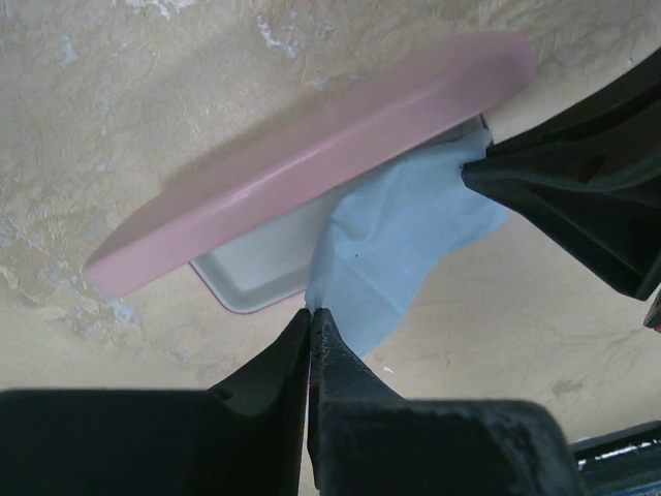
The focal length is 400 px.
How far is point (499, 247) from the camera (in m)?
0.231
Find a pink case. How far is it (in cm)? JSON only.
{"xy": [455, 80], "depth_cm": 10.8}
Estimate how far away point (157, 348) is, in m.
0.255
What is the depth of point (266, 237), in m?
0.220
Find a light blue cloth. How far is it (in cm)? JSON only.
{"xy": [388, 231], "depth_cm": 18.5}
